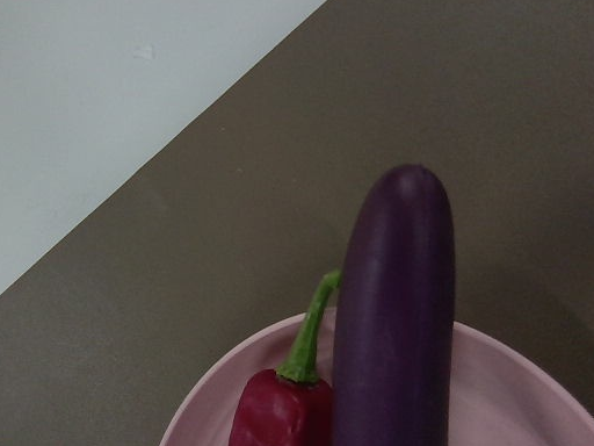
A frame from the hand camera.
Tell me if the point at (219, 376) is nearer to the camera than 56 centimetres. yes
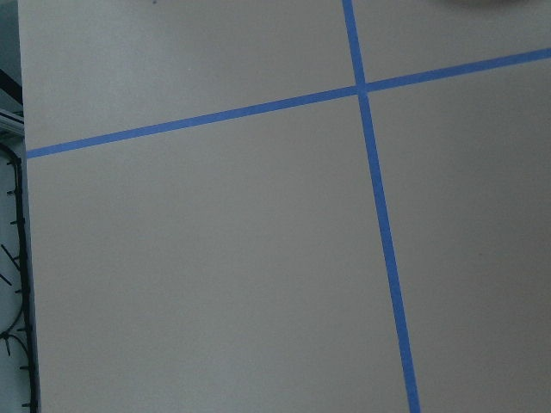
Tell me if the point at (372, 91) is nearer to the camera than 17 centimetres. no
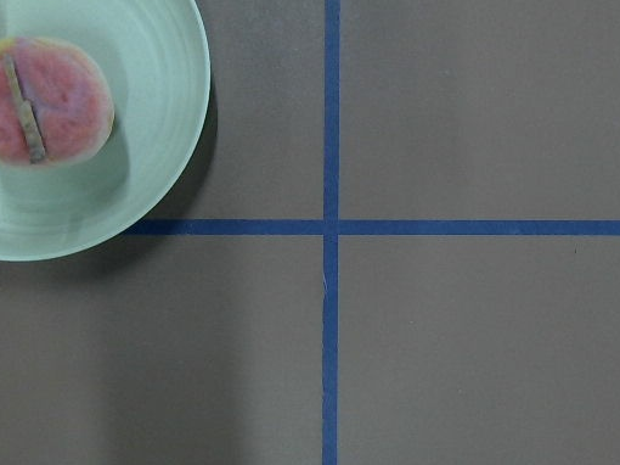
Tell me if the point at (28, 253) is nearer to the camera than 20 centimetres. no
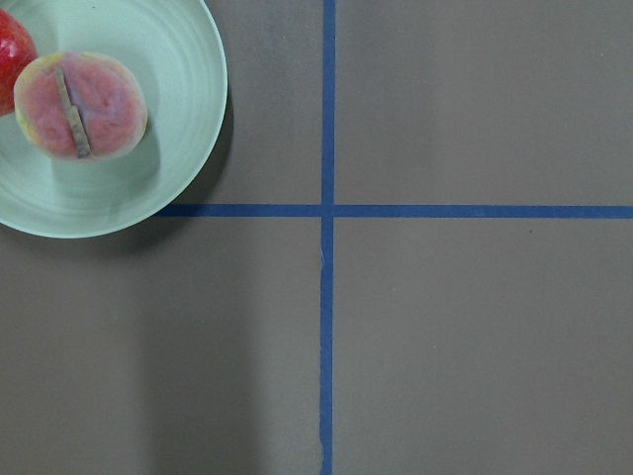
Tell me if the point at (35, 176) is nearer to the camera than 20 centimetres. no
